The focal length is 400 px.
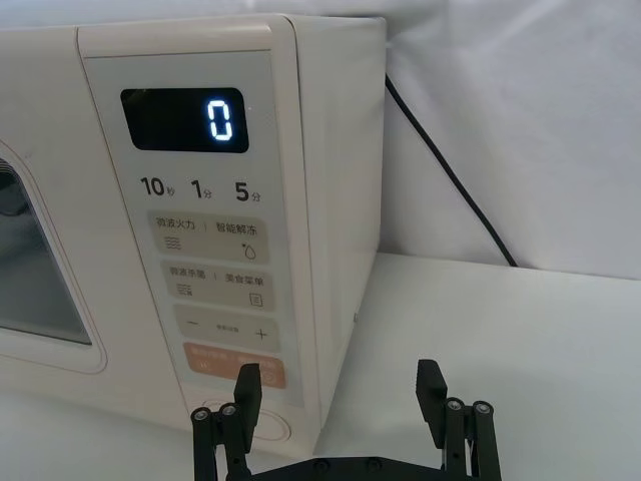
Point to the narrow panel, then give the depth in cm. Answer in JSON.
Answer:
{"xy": [206, 211], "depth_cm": 17.2}

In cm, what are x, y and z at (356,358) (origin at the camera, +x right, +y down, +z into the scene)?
(2.8, 9.5, 33.8)

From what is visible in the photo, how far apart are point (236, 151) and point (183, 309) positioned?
95 millimetres

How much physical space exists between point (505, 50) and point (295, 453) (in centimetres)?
36.2

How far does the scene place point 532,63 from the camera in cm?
34.1

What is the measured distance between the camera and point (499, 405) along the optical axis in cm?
28.9

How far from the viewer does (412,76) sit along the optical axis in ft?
1.24

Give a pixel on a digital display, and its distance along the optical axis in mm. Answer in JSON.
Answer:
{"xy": [185, 121], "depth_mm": 154}

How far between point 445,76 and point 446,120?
0.04m

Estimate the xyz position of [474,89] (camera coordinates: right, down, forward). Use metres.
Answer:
(0.141, -0.148, 0.368)

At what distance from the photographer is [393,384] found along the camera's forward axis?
1.020 feet

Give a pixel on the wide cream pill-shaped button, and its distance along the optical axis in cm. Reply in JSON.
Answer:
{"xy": [268, 426], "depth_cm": 23.6}

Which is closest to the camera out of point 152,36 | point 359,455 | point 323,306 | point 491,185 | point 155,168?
point 152,36

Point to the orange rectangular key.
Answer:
(236, 364)

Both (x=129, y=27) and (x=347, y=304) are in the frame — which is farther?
(x=347, y=304)

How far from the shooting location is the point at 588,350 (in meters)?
0.33

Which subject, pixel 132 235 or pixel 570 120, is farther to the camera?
pixel 570 120

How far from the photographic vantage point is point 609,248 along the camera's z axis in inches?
15.87

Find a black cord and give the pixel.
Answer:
[449,170]

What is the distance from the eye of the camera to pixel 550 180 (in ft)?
1.27

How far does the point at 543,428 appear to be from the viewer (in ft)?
0.89

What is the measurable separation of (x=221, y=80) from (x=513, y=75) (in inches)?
12.14
